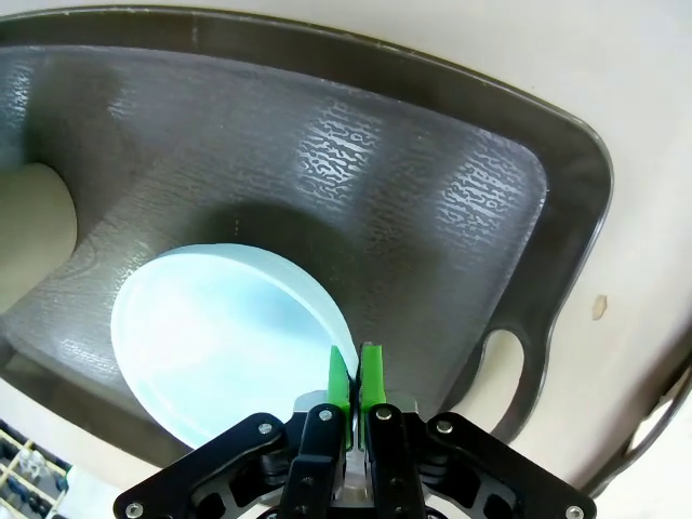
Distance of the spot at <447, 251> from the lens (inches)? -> ~7.0 in.
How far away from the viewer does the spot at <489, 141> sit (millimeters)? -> ~154 mm.
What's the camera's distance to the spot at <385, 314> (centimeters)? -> ~19.4 cm.
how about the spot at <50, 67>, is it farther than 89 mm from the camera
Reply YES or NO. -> YES.
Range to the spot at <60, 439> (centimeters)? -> ~30.8 cm.
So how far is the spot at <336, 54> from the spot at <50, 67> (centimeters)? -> ~16.7 cm.
